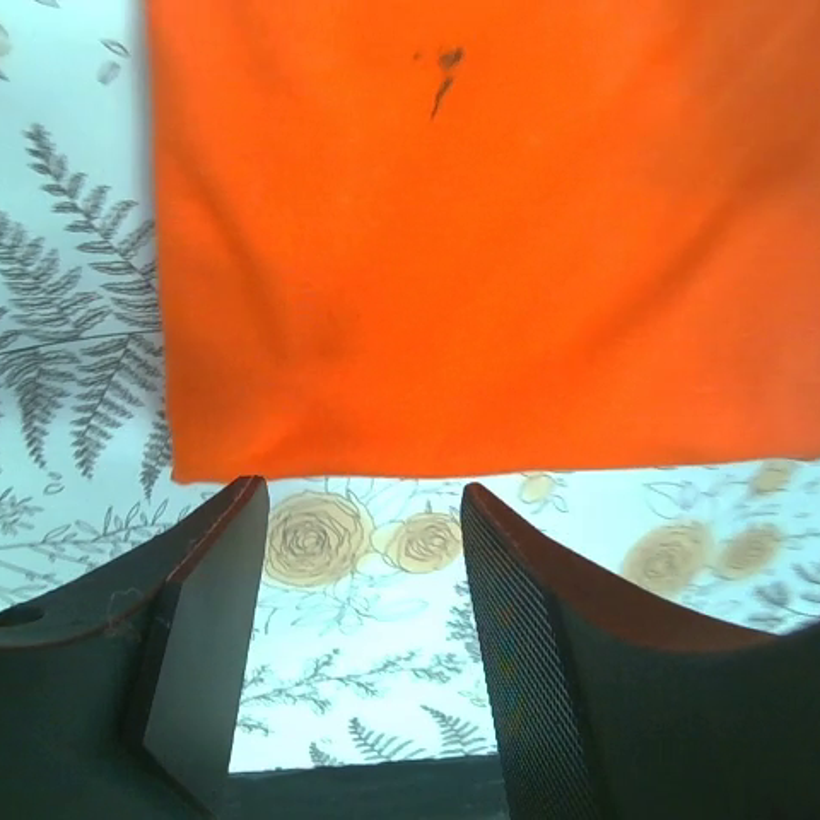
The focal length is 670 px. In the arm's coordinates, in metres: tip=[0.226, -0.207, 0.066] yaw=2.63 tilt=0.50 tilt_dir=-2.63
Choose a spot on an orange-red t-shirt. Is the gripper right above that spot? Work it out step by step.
Orange-red t-shirt: pixel (474, 234)
Spot straight below the gripper: (318, 416)
Offset right in the picture ≈ 0.042 m
Offset up in the picture ≈ 0.048 m
Picture right, in the arm's axes = (cos(yaw), sin(yaw)) = (cos(2.63), sin(2.63)) = (-0.872, 0.490)
Picture up, in the arm's axes = (-sin(yaw), cos(yaw)) = (-0.490, -0.872)
Move = offset right × picture right + offset up × picture up = 0.042 × (-0.872, 0.490) + 0.048 × (-0.490, -0.872) = (-0.060, -0.021) m
New position = tip + move = (0.226, -0.207) + (-0.060, -0.021) = (0.166, -0.228) m
Length of the move = √((-0.060)² + (-0.021)²) = 0.064 m
Lined up (within 0.02 m)? 0.064 ≥ 0.02, so no
